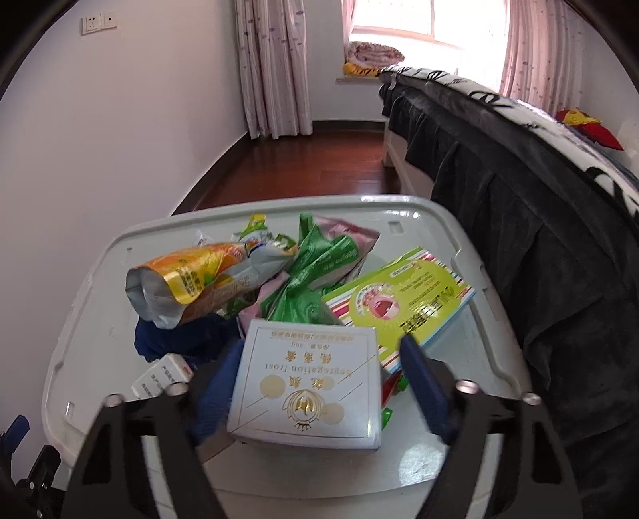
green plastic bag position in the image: (316, 272)
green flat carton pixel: (403, 308)
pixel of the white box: (308, 383)
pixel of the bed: (519, 192)
